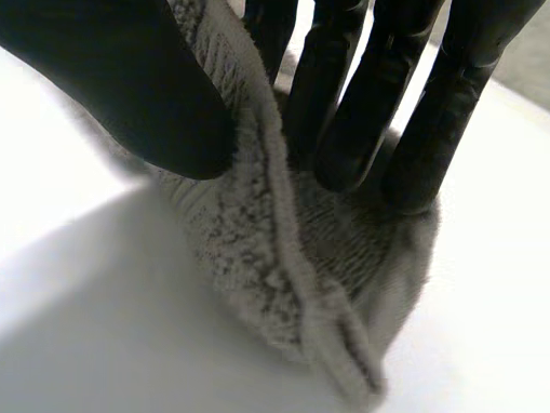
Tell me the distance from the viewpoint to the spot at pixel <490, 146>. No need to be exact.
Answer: ~47 centimetres
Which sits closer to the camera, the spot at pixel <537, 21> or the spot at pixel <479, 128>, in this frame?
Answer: the spot at pixel <479, 128>
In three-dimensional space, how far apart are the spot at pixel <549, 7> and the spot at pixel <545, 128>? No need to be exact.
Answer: ~16 centimetres
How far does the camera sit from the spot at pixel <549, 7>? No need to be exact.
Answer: ~56 centimetres
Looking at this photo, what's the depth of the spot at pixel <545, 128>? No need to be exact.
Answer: ~56 centimetres
